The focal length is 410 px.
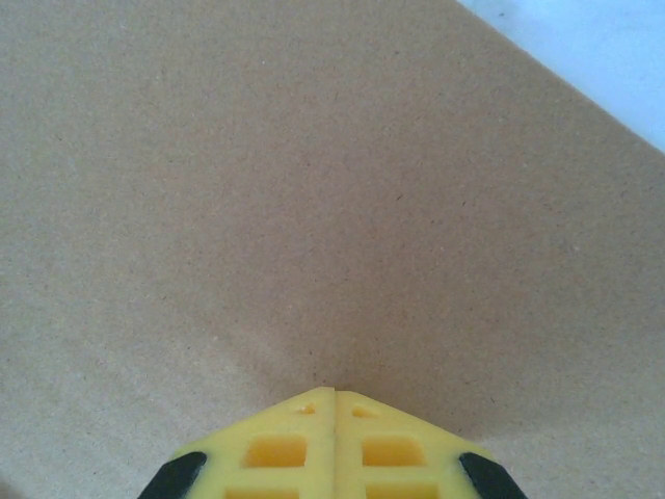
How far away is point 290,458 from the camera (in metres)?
0.07

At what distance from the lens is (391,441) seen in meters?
0.07

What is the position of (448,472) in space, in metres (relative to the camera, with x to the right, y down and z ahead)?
(0.017, 0.031, 0.058)

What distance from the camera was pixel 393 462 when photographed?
0.235 ft

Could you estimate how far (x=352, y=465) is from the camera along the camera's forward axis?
0.06 meters

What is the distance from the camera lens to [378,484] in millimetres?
57

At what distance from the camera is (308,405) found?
0.268 feet

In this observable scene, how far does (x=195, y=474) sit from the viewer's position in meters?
0.06

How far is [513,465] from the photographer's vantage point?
96 millimetres

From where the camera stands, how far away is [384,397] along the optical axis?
10.1 centimetres
